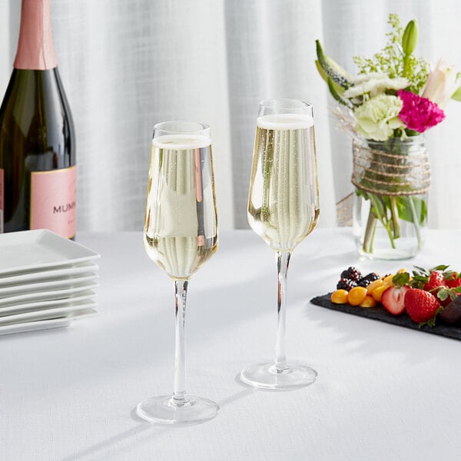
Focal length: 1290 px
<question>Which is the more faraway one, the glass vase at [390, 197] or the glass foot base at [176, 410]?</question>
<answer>The glass vase, by depth.</answer>
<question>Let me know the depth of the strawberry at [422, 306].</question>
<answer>Depth: 1232 mm.</answer>
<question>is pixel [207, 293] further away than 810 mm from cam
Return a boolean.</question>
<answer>true</answer>
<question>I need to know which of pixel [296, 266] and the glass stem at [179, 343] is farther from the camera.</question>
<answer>Pixel [296, 266] is further.</answer>
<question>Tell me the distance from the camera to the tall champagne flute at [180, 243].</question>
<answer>Somewhere near 997 mm.</answer>
